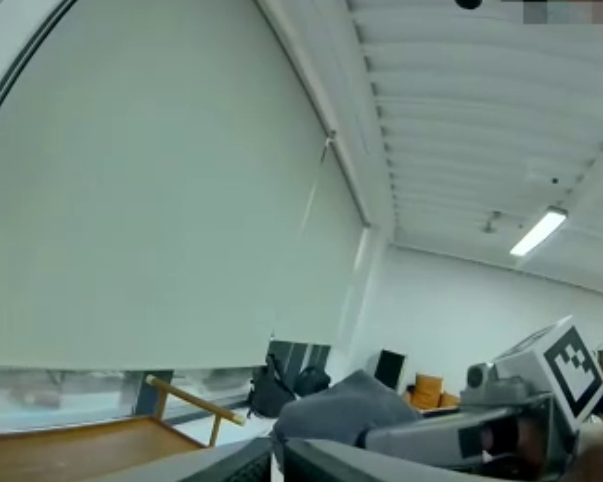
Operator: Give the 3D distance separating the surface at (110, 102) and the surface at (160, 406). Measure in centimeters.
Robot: around 101.4 centimeters
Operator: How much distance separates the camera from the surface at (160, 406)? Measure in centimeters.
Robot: around 73.5 centimeters
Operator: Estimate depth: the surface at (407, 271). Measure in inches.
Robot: around 168.1 inches
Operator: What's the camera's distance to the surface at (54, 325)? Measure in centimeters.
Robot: around 61.7 centimeters
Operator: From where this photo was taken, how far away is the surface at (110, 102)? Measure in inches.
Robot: around 30.5 inches
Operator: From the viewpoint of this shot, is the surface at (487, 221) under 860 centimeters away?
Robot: yes
